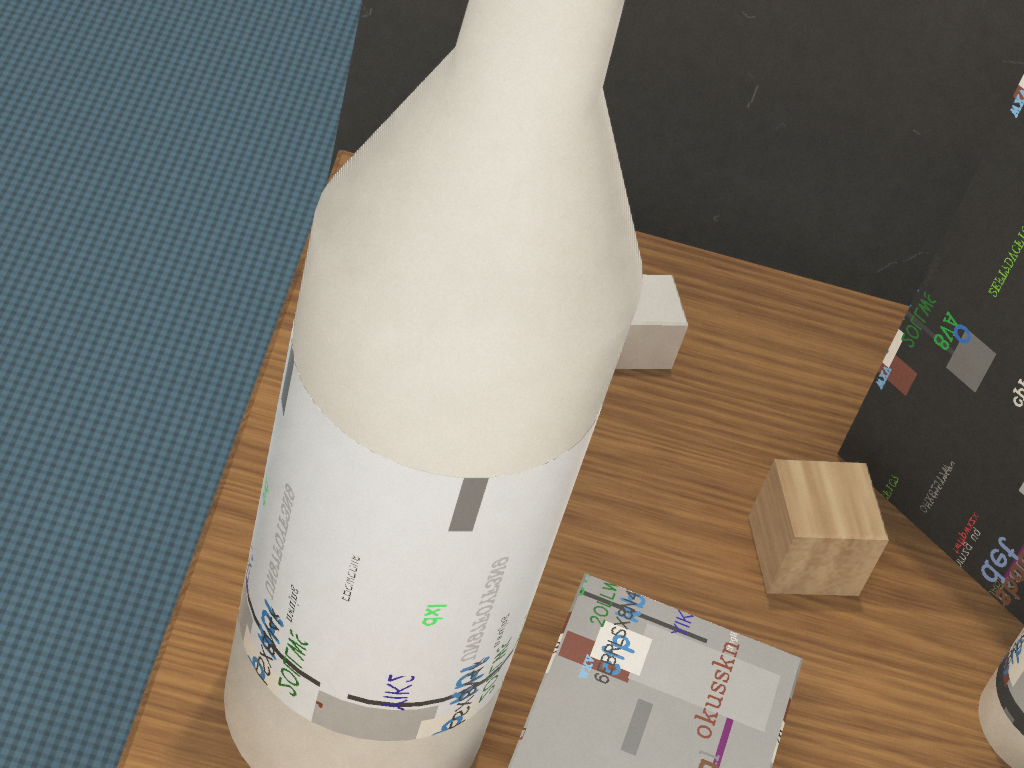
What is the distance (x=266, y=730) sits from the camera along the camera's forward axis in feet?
1.896

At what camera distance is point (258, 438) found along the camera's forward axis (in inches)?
26.60

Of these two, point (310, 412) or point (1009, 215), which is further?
point (1009, 215)

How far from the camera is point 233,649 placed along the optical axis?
23.24 inches

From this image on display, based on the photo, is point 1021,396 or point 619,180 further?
point 1021,396

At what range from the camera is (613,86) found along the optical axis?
2.730 feet

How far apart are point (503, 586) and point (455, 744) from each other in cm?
7.4

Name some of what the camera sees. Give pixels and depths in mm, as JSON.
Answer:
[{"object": "cube", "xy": [817, 527], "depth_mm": 657}]

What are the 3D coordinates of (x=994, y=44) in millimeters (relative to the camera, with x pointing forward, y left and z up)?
(789, -178, 126)

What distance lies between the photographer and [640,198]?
2.854 ft

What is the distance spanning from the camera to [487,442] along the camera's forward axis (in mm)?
475

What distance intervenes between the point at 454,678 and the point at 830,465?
0.179 metres

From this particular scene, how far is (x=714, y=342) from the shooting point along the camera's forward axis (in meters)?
0.748

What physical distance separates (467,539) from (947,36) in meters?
0.374

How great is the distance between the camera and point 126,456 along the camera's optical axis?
5.119 ft

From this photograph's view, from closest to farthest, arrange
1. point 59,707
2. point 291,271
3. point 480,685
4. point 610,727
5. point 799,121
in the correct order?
point 480,685
point 610,727
point 799,121
point 59,707
point 291,271

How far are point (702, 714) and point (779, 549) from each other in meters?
0.076

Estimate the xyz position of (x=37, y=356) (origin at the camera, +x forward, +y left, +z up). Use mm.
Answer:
(1607, 357, 21)
